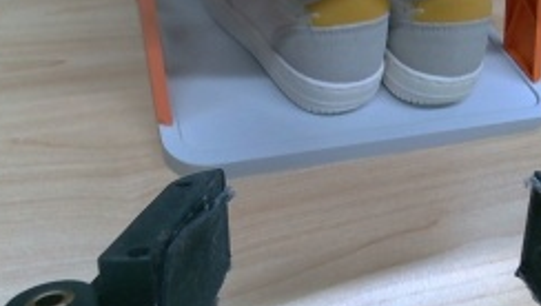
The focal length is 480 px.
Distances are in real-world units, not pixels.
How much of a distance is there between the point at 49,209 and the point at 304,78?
0.14m

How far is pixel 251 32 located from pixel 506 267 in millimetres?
184

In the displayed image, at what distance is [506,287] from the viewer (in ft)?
0.70

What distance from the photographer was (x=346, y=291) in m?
0.21

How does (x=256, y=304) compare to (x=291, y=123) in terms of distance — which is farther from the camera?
(x=291, y=123)

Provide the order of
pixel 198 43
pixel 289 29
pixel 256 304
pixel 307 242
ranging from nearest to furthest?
pixel 256 304 → pixel 307 242 → pixel 289 29 → pixel 198 43

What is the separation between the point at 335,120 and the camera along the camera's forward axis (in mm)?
268

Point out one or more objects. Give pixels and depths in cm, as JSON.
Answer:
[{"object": "shoes", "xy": [349, 9], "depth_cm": 23.2}]

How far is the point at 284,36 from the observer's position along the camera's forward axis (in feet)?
0.82

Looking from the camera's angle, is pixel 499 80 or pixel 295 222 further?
pixel 499 80

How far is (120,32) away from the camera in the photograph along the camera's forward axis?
1.037ft

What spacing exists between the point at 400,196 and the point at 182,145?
11.3 cm

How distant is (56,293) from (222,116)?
0.20 metres

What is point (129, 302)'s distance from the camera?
6.8 cm

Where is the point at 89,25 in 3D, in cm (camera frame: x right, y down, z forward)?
(-11.0, -7.9, 31.7)

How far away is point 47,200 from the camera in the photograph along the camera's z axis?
0.23 meters

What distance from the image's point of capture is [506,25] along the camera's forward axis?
1.046ft

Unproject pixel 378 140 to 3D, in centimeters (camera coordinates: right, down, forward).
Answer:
(5.9, -0.7, 25.6)
